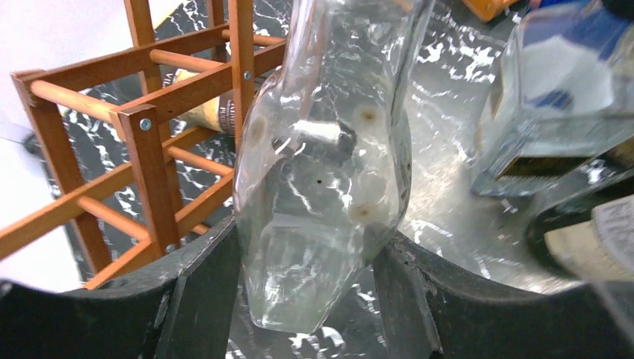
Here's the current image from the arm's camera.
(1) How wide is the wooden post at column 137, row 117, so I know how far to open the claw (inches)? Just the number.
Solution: 0.8
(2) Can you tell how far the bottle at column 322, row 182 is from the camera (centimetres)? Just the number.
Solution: 9.1
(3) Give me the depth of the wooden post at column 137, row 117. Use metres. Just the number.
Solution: 0.193
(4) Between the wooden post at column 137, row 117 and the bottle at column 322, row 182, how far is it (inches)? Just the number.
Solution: 6.0
